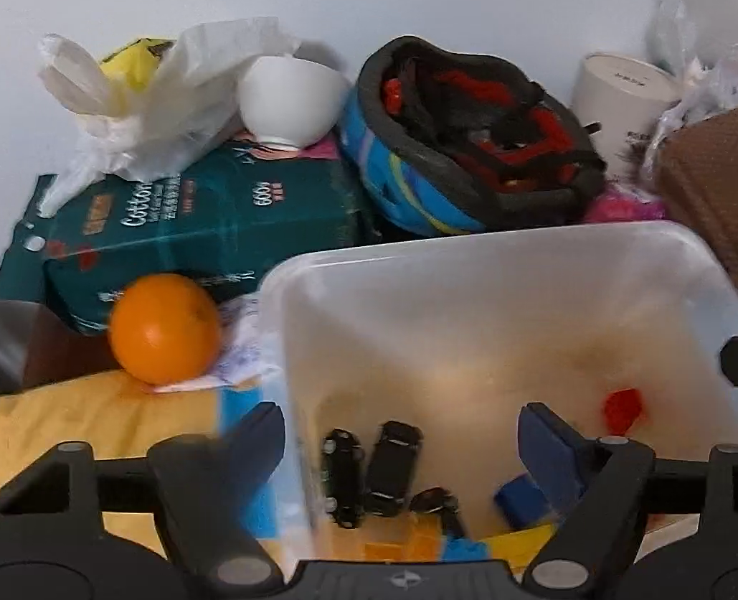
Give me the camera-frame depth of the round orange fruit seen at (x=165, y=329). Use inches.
14.0 in

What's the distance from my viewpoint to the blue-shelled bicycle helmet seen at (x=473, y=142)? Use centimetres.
54.3 cm

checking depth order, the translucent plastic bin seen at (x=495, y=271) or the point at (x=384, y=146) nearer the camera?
the translucent plastic bin seen at (x=495, y=271)

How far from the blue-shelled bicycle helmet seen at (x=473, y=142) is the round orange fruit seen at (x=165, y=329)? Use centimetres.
36.7 cm

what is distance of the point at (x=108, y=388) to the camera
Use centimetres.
36.2 cm

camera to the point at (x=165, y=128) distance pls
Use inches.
14.3 in

